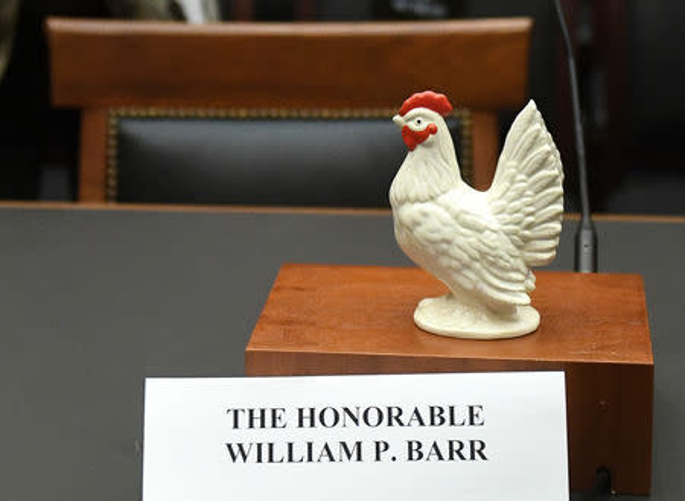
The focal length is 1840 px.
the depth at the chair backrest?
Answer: 2.21 m
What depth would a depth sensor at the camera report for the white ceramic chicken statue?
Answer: 1.25 m
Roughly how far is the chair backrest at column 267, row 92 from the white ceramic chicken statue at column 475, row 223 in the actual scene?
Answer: 0.98 m
